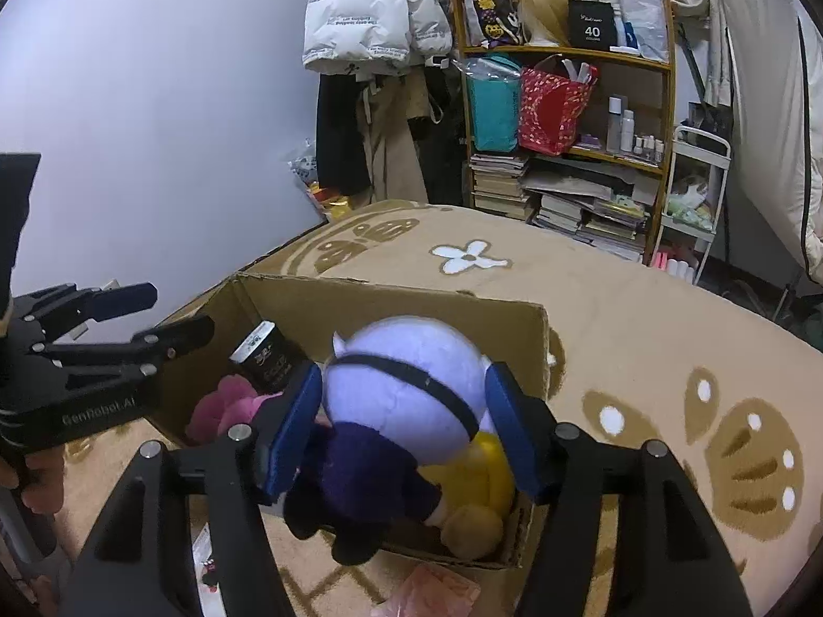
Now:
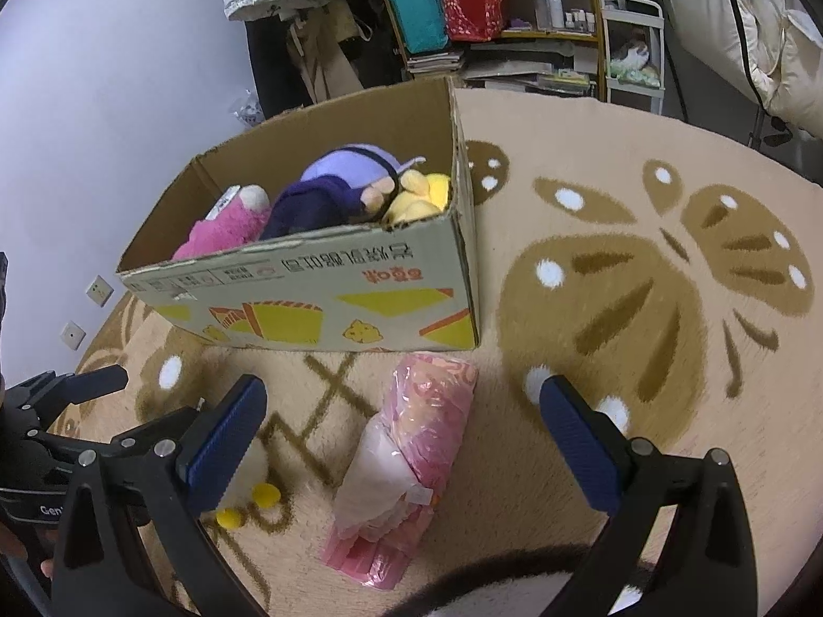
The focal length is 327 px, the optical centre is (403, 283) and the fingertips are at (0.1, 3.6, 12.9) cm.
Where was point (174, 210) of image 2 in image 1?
[207, 331]
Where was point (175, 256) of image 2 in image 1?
[198, 410]
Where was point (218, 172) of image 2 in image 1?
[260, 301]
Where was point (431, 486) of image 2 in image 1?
out of view
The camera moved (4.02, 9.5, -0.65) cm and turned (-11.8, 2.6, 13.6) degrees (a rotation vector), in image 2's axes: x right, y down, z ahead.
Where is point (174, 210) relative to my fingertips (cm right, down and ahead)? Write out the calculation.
Match in image 1: (207, 331)
Lens distortion: too large to triangulate
Depth ≈ 22.9 cm
Right of the camera ≈ -20.1 cm
Down from the camera ≈ -6.4 cm
Offset = (right, down, depth) - fingertips = (-20.1, -6.4, 22.9) - (0.1, 3.6, 12.9) = (-20.2, -10.0, 10.0) cm
Between the fingers? no
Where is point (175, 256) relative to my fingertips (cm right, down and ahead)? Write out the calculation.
Match in image 1: (198, 410)
Lens distortion: too large to triangulate
Depth ≈ 19.7 cm
Right of the camera ≈ -16.7 cm
Down from the camera ≈ -2.0 cm
Offset = (right, down, depth) - fingertips = (-16.7, -2.0, 19.7) - (0.1, 3.6, 12.9) = (-16.8, -5.6, 6.8) cm
Between the fingers? no
